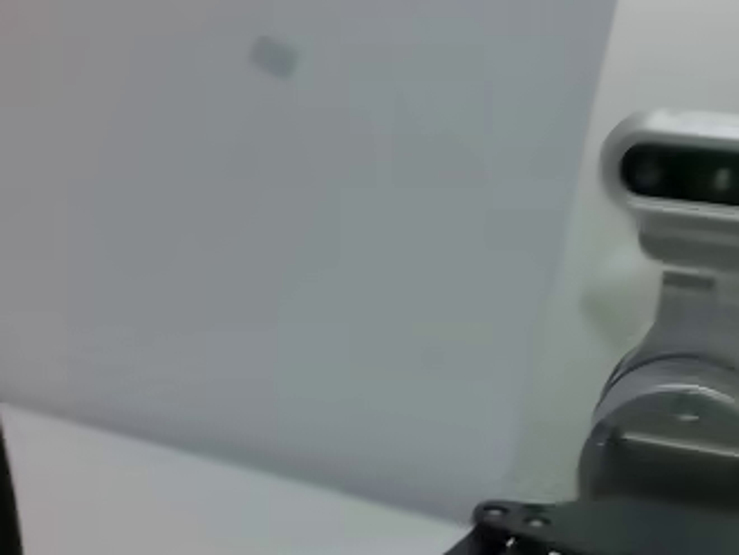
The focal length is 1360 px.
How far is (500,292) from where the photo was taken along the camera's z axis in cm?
90.3

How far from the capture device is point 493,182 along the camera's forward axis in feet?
2.944

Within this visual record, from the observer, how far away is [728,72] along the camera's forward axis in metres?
1.277

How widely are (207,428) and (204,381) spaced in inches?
1.29

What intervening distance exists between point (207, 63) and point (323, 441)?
0.869ft

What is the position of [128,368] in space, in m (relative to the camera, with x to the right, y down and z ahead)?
(-0.164, 0.062, 0.923)

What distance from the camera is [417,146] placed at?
899 millimetres

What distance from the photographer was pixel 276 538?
73.6cm

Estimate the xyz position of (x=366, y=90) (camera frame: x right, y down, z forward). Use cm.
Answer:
(-0.2, -12.3, 89.9)

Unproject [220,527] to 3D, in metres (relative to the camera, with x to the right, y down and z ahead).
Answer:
(-0.081, 0.136, 0.737)

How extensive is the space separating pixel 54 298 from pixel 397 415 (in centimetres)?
24.6

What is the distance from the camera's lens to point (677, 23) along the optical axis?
1.277 m

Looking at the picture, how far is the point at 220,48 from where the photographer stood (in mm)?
904

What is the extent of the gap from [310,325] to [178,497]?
180 mm

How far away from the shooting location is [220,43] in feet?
2.965

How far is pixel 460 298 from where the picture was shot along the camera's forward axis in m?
0.905

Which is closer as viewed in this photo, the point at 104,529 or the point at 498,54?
the point at 104,529

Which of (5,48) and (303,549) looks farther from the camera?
(5,48)

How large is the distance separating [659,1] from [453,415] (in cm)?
54.7

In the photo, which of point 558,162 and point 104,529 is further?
point 558,162

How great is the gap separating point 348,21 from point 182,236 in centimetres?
18.0
